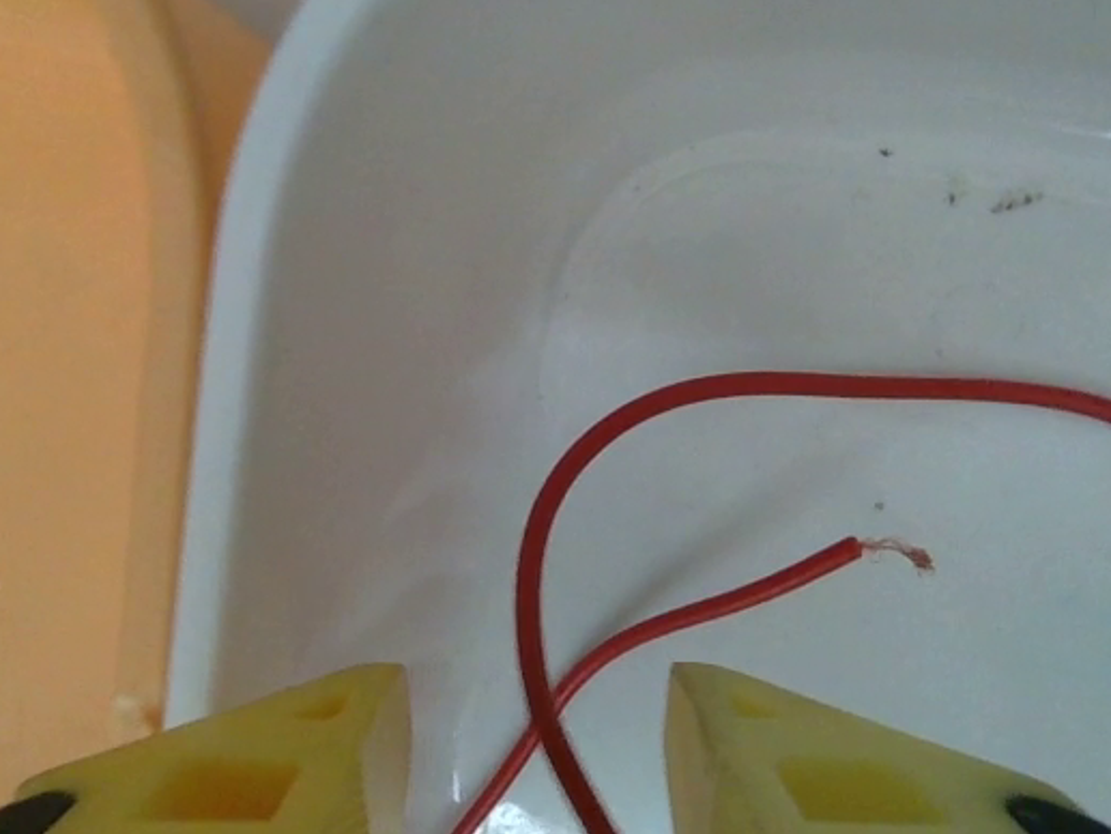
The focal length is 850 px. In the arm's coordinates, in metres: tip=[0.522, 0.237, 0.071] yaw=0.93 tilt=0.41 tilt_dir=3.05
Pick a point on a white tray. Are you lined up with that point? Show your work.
White tray: pixel (306, 211)
Spot straight below the gripper: (597, 580)
Error right in the image ≈ -0.021 m
Error up in the image ≈ 0.053 m
Image right, in the arm's axes = (cos(yaw), sin(yaw)) = (cos(0.93), sin(0.93)) = (0.598, 0.802)
Image up, in the arm's axes = (-sin(yaw), cos(yaw)) = (-0.802, 0.598)
Move = error right × image right + error up × image up = -0.021 × (0.598, 0.802) + 0.053 × (-0.802, 0.598) = (-0.055, 0.015) m
Target = tip + move = (0.522, 0.237) + (-0.055, 0.015) = (0.467, 0.252) m
Distance to move = √((-0.055)² + 0.015²) = 0.057 m
Lined up (within 0.02 m)? 0.057 ≥ 0.02, so no
